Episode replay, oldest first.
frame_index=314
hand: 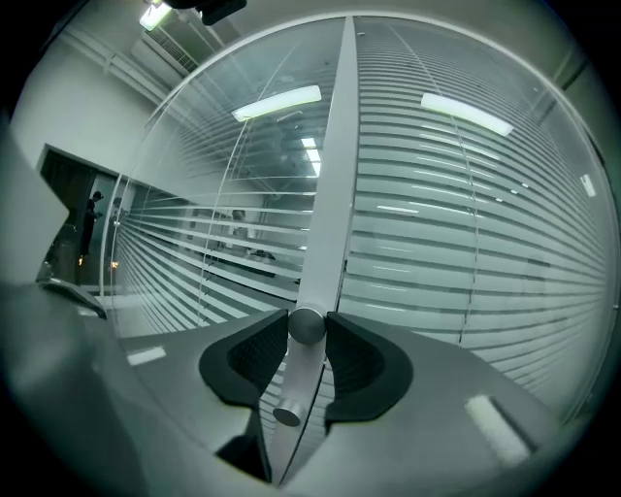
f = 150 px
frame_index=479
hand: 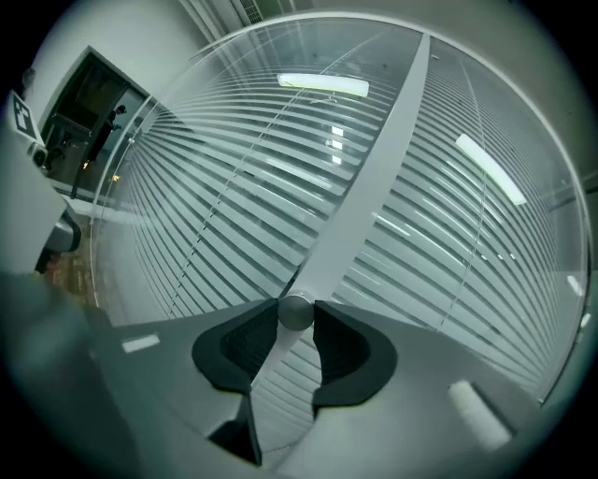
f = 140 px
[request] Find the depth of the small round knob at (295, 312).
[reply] 10.1 cm
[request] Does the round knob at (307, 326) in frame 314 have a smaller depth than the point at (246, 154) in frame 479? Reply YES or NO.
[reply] YES
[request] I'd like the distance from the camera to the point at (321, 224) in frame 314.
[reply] 12.9 cm
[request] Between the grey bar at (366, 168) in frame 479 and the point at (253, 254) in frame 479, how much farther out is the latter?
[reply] 5.0 cm
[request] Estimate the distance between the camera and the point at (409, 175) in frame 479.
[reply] 13.2 cm
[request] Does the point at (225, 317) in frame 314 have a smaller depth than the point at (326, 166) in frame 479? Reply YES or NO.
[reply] NO
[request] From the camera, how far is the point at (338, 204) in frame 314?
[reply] 12.8 cm
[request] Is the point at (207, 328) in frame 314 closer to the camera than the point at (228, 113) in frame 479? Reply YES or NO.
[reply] YES
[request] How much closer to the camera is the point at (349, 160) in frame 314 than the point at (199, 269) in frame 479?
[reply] 5.6 cm
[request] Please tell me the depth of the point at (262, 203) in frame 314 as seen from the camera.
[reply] 20.2 cm
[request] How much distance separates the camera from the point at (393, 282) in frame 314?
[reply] 13.3 cm
